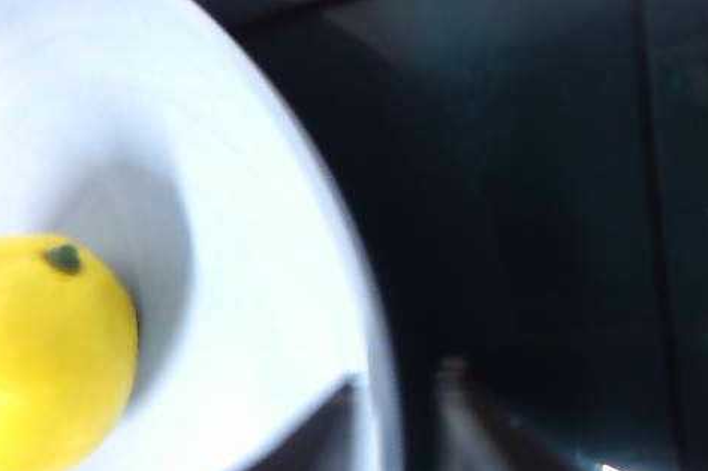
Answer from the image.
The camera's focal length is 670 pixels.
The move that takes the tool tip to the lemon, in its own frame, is 3.1 inches left, 0.2 inches up and 0.4 inches forward.
